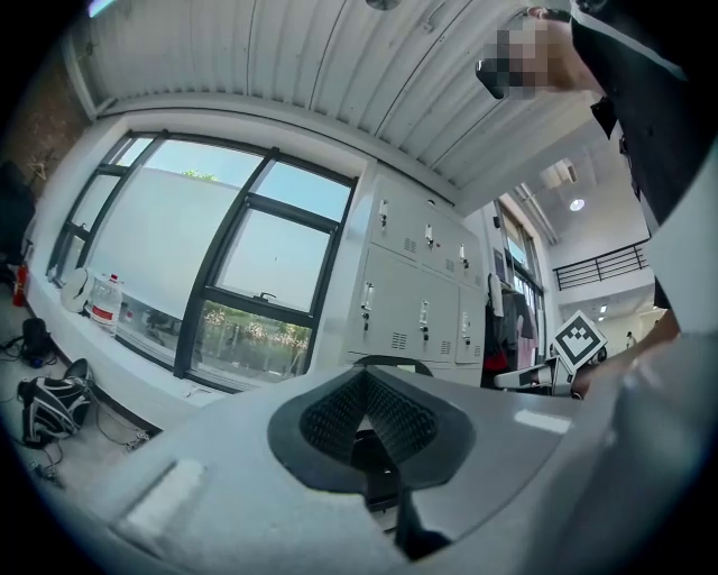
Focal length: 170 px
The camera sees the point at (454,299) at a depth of 0.829 meters.
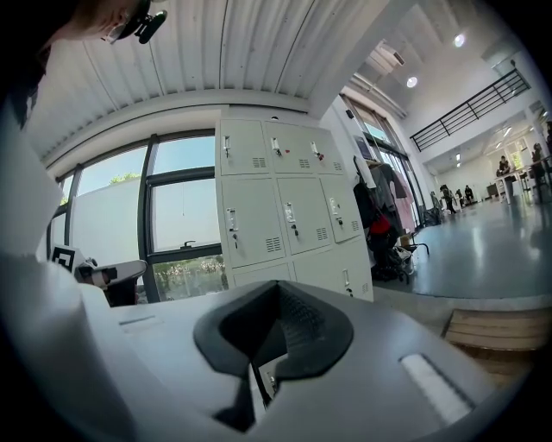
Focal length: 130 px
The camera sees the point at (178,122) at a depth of 1.116 meters.
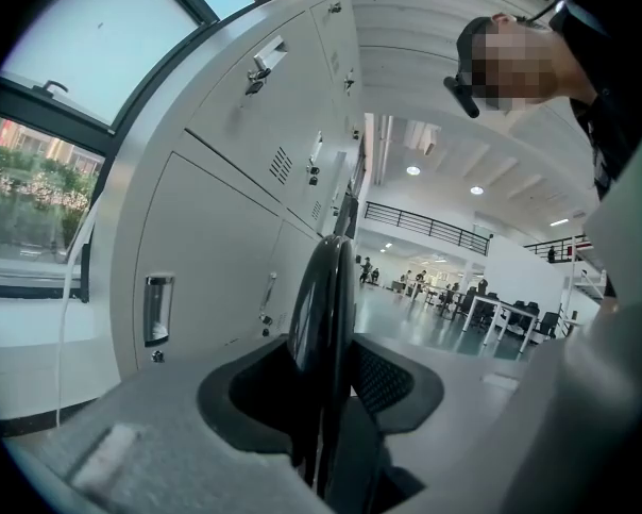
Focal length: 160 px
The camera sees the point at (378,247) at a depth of 7.326 meters.
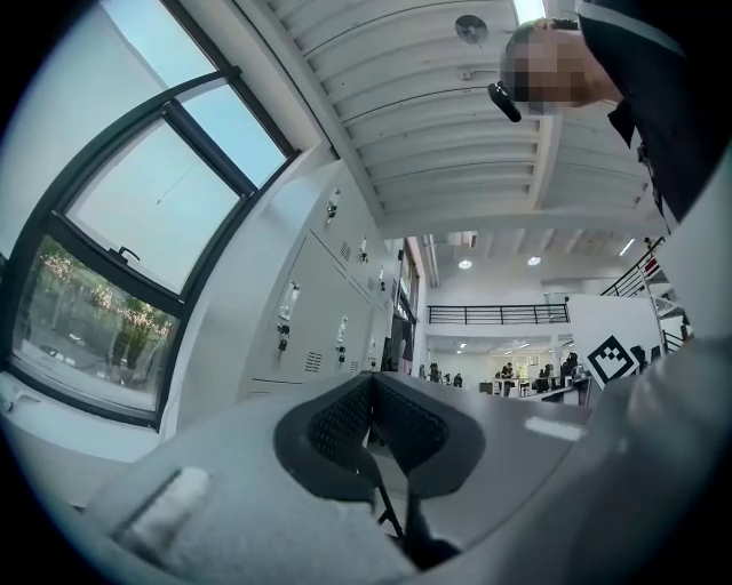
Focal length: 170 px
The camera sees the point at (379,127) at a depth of 1.237 meters.
